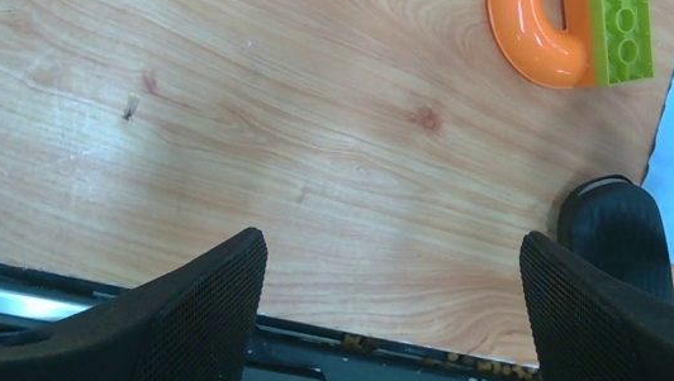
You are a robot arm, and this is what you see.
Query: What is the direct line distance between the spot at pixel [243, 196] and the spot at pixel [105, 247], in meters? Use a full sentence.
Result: distance from the spot at pixel [243, 196] to the spot at pixel [105, 247] is roughly 0.061 meters
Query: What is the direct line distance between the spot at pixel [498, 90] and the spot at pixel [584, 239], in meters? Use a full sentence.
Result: distance from the spot at pixel [498, 90] to the spot at pixel [584, 239] is roughly 0.092 meters
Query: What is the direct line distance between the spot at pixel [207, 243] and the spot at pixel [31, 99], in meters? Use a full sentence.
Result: distance from the spot at pixel [207, 243] to the spot at pixel [31, 99] is roughly 0.092 meters
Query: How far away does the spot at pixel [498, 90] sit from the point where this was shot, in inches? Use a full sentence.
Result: In camera coordinates, the spot at pixel [498, 90] has a depth of 11.2 inches.
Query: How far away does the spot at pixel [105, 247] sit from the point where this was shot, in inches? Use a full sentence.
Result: From the viewpoint of this photo, the spot at pixel [105, 247] is 9.6 inches away.
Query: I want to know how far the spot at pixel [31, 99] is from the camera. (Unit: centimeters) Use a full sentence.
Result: Along the camera's viewing axis, the spot at pixel [31, 99] is 22.9 centimeters out.
